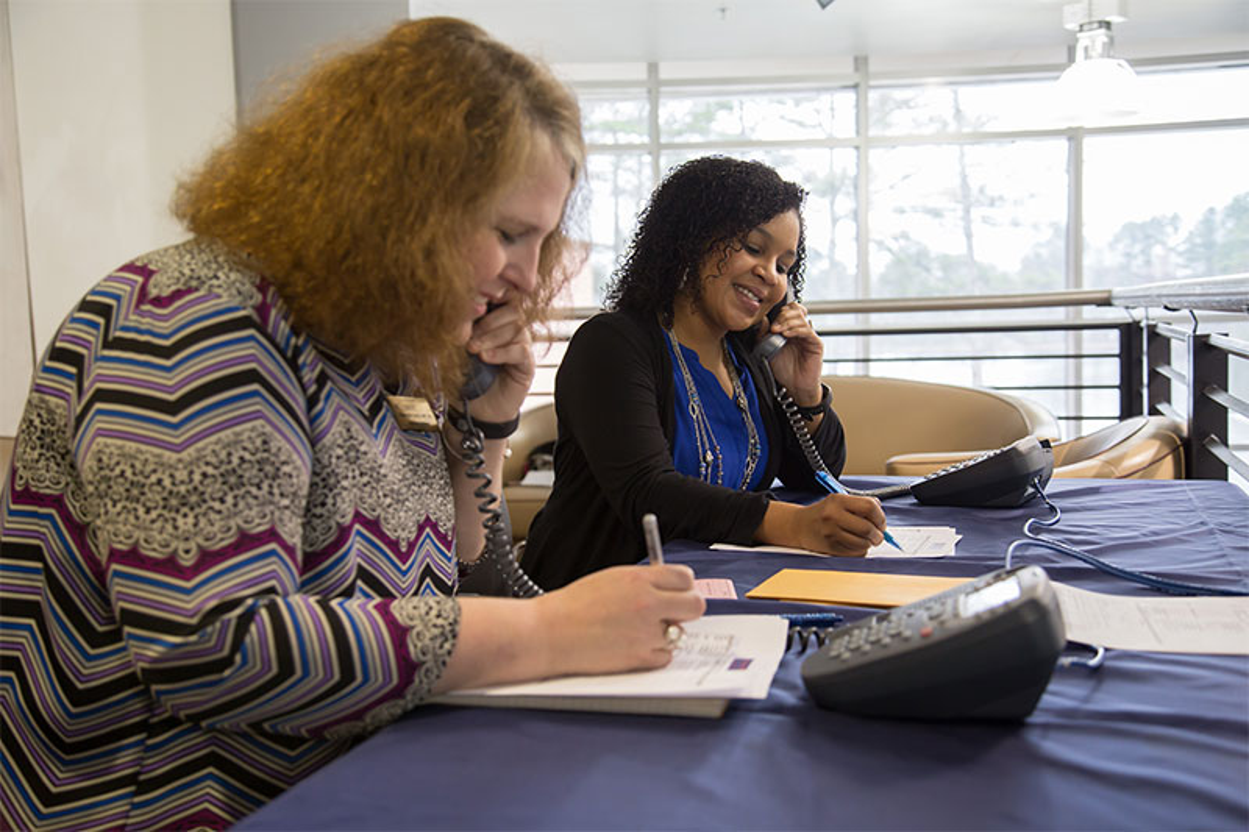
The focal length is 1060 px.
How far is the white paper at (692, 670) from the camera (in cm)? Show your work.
Edge pixels: (448, 693), (769, 693)
Real size parallel to the image plane ~ 27.6 cm
Size in pixels = 769 - 448 = 321 px
Depth = focal length * real size / size in pixels = 1060 * 27.6 / 321 = 91.1 cm
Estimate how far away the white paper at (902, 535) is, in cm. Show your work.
Edge pixels: (710, 546), (956, 546)
Real size parallel to the image plane ~ 37.4 cm
Size in pixels = 956 - 710 = 246 px
Depth = focal length * real size / size in pixels = 1060 * 37.4 / 246 = 161.2 cm
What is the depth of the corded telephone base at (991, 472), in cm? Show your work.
Edge pixels: (916, 501), (1052, 449)
Real size parallel to the image plane ~ 26.0 cm
Size in pixels = sqrt((1052 - 916)**2 + (501 - 449)**2) = 146 px
Depth = focal length * real size / size in pixels = 1060 * 26.0 / 146 = 188.8 cm
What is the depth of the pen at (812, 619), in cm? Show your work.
Edge pixels: (781, 616), (842, 616)
Real size parallel to the image plane ~ 6.4 cm
Size in pixels = 842 - 781 = 61 px
Depth = focal length * real size / size in pixels = 1060 * 6.4 / 61 = 111.2 cm
